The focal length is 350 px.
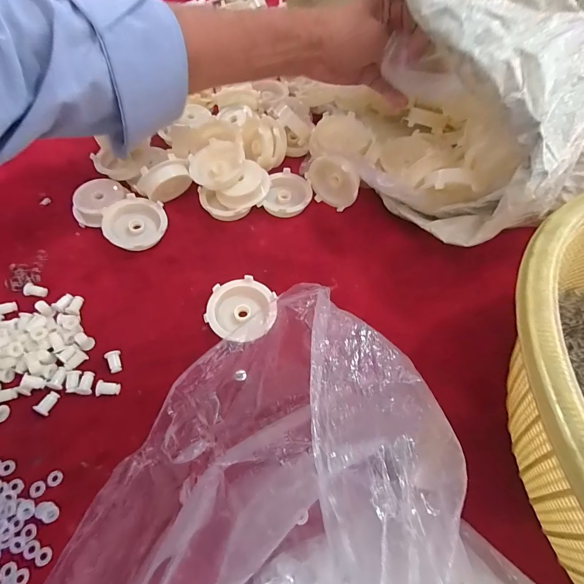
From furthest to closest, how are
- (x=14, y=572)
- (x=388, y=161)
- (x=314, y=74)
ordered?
(x=388, y=161), (x=314, y=74), (x=14, y=572)

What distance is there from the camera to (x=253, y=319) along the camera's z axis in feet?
0.99

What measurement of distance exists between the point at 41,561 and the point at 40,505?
0.03 metres

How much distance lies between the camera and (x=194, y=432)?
213 millimetres

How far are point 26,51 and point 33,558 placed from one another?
1.092ft

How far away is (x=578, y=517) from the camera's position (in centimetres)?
24.0

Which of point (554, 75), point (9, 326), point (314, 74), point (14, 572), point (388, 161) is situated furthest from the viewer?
point (388, 161)

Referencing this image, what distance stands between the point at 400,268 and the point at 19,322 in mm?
346

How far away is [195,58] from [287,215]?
0.17m

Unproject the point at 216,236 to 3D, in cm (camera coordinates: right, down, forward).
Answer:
(-7.7, -5.7, 35.2)

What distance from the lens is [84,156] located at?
41.0cm

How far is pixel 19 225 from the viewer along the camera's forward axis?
1.153 ft

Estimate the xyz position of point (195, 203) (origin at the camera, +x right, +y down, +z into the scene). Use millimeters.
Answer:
(-103, -94, 366)

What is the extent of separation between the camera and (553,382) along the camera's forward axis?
0.502ft

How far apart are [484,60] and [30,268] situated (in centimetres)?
40.3

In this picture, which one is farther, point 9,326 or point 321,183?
point 321,183

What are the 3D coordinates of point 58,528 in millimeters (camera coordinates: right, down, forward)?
(-150, 152, 226)

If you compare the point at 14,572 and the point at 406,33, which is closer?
the point at 14,572

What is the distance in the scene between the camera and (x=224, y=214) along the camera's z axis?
0.35 meters

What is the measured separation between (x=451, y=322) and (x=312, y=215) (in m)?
0.17

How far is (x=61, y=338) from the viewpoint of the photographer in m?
0.28

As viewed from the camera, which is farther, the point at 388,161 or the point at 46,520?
the point at 388,161

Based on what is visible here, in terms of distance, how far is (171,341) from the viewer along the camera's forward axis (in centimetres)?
29.2
